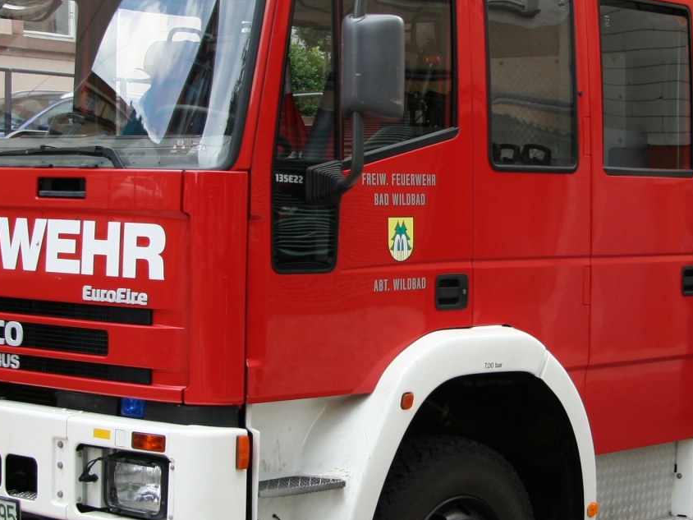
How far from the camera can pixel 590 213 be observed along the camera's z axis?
5.70 m

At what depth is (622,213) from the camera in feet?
19.1

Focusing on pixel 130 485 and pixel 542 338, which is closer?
pixel 130 485

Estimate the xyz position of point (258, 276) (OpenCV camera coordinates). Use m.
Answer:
(-0.28, 0.05, 4.58)

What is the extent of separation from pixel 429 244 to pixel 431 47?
2.30 feet

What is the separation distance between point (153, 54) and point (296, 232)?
0.74 m

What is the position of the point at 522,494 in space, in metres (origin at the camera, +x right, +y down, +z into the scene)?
(0.66, 0.87, 5.40)

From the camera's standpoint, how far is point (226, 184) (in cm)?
448

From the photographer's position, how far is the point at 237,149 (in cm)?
453

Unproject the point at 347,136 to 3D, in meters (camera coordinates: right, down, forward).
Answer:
(0.00, -0.40, 4.76)

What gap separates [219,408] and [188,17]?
126 cm

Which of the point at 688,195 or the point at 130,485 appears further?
the point at 688,195

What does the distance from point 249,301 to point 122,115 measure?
30.8 inches

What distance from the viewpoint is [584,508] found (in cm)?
554

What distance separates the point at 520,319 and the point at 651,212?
0.91 meters

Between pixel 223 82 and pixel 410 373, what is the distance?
116 centimetres

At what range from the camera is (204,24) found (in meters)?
4.68

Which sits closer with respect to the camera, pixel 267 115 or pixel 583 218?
pixel 267 115

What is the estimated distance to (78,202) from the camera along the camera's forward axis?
4727 millimetres

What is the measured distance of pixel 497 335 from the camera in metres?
5.23

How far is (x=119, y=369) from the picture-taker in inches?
183
